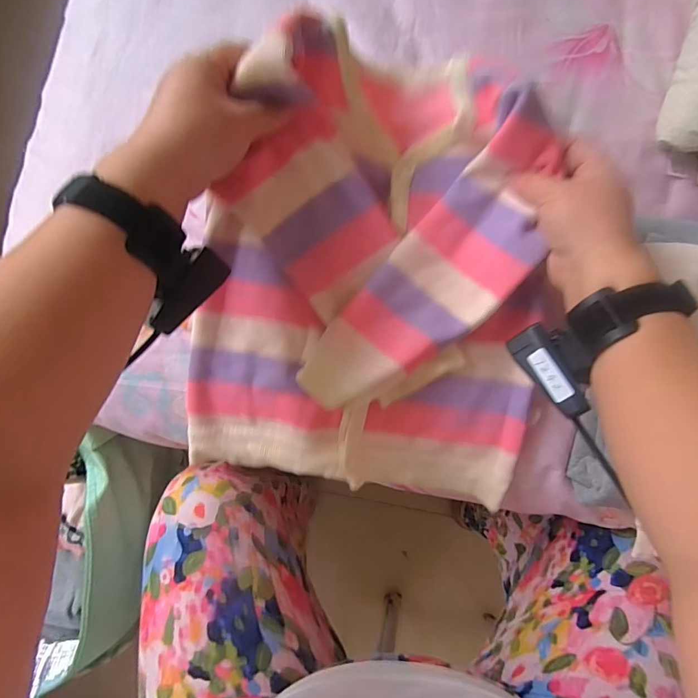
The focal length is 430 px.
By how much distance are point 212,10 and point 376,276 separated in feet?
1.003

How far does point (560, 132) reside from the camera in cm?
40.7

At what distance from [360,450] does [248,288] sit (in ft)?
0.583

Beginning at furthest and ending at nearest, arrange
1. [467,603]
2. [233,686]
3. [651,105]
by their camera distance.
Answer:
[467,603]
[651,105]
[233,686]

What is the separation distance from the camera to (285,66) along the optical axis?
11.27 inches

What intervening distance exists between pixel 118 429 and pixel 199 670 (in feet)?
0.770

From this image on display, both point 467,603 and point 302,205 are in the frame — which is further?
point 467,603

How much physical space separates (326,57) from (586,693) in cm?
55.6

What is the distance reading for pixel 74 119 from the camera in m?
0.418

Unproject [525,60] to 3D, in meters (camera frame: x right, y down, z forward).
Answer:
(0.169, -0.275, 0.406)

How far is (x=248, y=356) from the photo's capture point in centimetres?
39.2

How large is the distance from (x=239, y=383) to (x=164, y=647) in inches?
9.24

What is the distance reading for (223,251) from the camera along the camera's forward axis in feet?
1.226

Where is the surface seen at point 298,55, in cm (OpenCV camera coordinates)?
(-3.4, -20.3, 30.4)

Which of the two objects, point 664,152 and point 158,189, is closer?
point 158,189

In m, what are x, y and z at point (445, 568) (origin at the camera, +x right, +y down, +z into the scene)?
(0.270, 0.607, 1.158)

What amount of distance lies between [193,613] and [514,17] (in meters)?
0.632

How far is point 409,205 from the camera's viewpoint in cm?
37.4

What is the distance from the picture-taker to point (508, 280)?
32.7cm

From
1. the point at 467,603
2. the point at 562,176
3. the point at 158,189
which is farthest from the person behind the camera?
the point at 467,603

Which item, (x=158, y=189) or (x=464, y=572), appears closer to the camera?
(x=158, y=189)

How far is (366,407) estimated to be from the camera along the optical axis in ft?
1.283

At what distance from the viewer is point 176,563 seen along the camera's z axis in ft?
1.328
